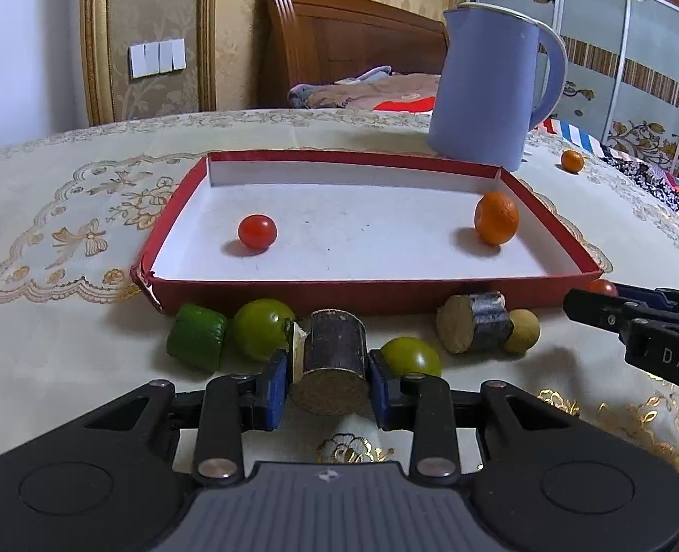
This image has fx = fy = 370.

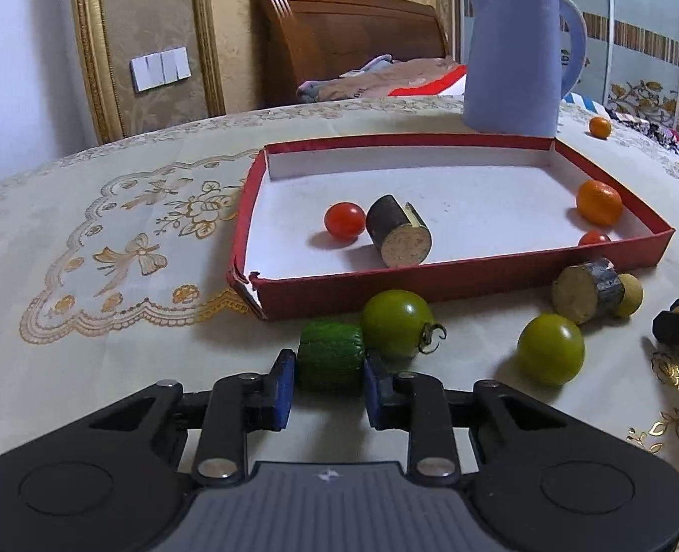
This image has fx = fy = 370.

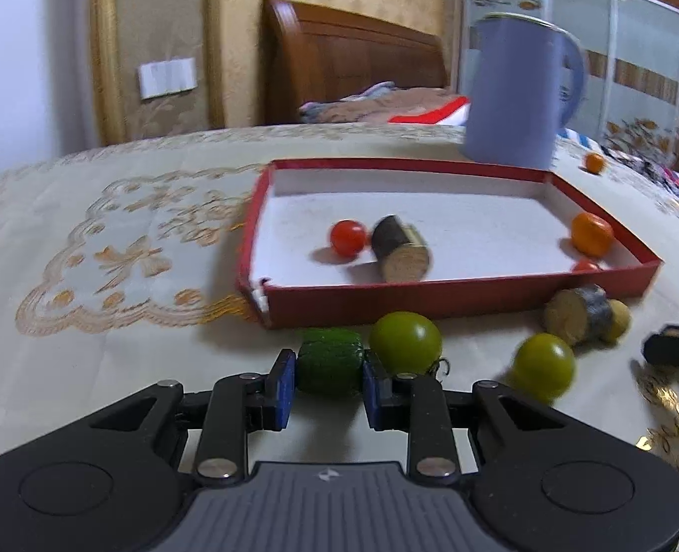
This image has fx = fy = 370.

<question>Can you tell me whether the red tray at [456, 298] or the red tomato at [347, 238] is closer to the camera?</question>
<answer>red tray</answer>
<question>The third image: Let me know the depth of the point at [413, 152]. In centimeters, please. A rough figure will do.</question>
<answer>51</answer>
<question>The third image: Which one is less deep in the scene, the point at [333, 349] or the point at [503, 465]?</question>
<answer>point at [503, 465]</answer>
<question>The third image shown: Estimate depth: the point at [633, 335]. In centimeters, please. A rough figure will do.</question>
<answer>20</answer>
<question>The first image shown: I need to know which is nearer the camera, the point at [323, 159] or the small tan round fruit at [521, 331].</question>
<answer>small tan round fruit at [521, 331]</answer>
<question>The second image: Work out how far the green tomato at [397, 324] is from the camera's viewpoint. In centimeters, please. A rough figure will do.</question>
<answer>16</answer>
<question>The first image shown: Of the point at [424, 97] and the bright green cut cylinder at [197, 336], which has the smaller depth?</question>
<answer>bright green cut cylinder at [197, 336]</answer>
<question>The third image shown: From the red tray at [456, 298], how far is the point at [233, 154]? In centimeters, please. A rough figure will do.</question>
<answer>39</answer>
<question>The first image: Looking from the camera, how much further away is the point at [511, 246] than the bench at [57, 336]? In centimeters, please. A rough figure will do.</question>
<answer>13</answer>
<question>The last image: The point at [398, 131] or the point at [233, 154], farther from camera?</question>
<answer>point at [398, 131]</answer>
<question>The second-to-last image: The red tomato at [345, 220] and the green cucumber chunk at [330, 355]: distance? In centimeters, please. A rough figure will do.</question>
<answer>12</answer>
